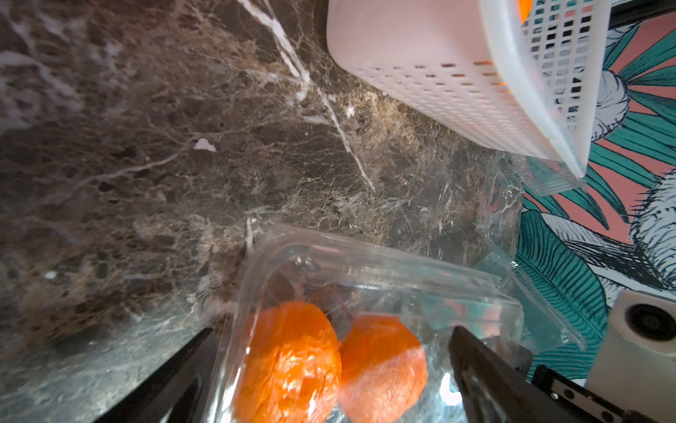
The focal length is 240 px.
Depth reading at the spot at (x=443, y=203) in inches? 11.1 inches
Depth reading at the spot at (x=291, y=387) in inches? 4.1 inches
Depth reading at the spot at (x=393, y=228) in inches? 8.7 inches
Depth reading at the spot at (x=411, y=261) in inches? 9.7 inches
